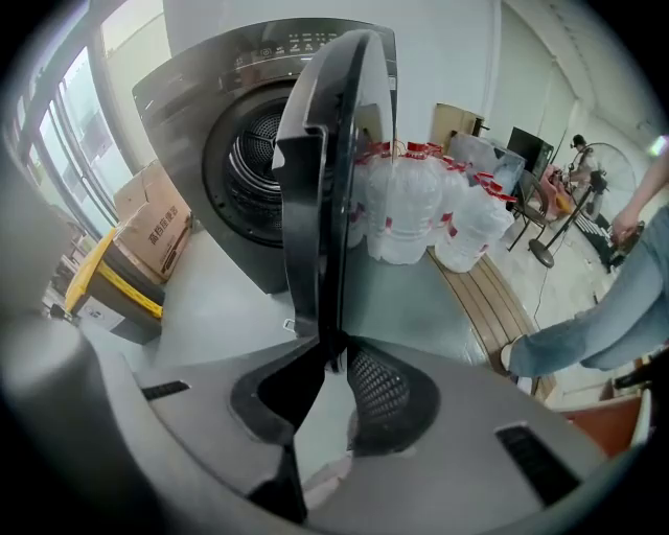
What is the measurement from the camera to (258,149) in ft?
1.147

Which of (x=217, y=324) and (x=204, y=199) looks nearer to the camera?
(x=204, y=199)

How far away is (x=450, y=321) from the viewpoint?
61.2 centimetres

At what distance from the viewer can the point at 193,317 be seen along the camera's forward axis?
68.7 cm

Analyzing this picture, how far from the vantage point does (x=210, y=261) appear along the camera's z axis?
0.923m

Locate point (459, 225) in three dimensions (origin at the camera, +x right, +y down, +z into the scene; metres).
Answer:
(0.631, -0.191, 0.693)

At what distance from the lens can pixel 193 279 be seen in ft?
2.766

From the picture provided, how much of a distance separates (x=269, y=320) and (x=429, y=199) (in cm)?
85.6

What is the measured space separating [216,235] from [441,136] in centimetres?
178.4

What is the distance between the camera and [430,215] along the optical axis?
59.9 centimetres

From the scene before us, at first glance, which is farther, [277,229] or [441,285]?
[441,285]

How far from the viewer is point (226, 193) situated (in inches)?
14.40

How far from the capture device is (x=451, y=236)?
2.514 ft

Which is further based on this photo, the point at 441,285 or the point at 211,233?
the point at 441,285

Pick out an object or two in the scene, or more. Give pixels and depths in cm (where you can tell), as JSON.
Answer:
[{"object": "open drum", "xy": [255, 157], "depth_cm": 35.9}, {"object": "door", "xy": [323, 187]}, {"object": "water jugs", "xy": [417, 209]}]

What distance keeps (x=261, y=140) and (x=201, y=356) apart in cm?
93.5

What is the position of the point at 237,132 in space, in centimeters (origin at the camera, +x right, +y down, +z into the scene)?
(-23.0, -30.0, 26.9)

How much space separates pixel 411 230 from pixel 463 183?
1.458ft
